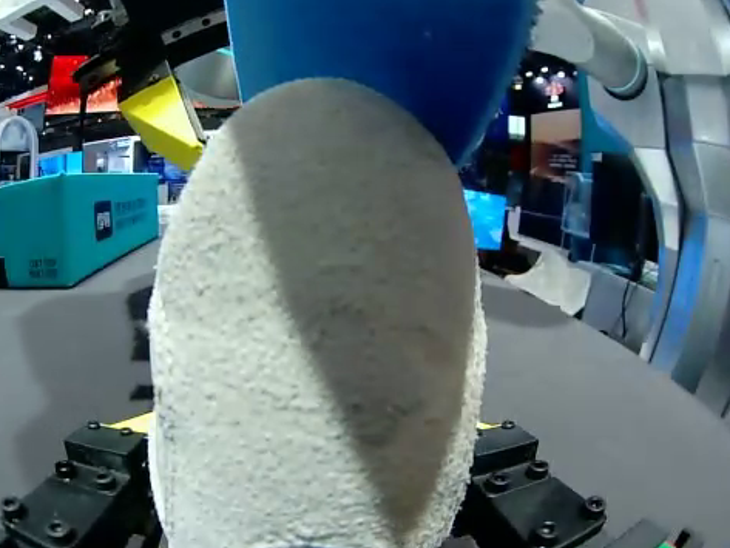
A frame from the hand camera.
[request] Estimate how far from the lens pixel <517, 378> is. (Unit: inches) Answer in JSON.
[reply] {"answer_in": 8.3}
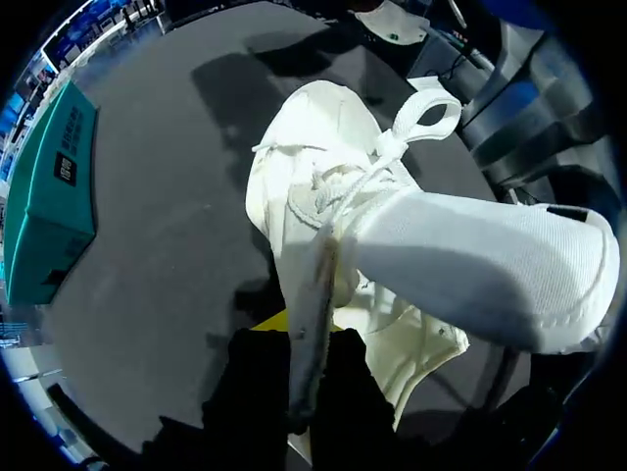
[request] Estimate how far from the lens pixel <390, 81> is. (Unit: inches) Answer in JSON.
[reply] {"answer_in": 11.2}
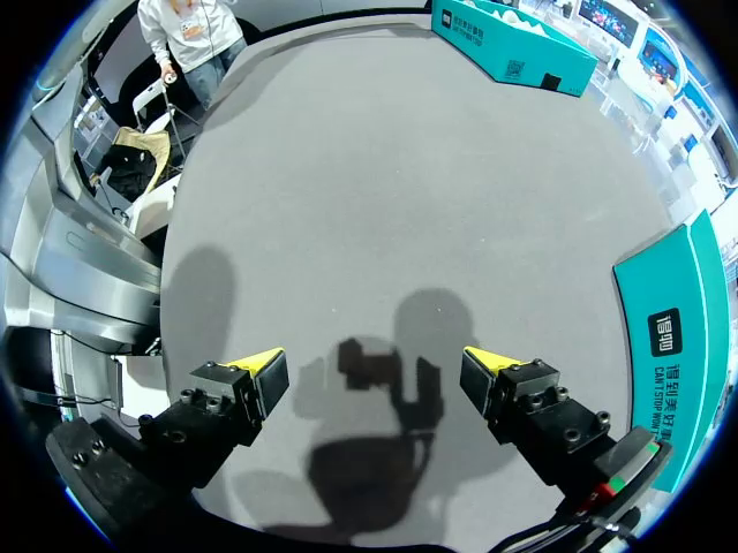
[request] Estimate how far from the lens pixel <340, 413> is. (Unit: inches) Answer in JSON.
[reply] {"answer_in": 7.7}
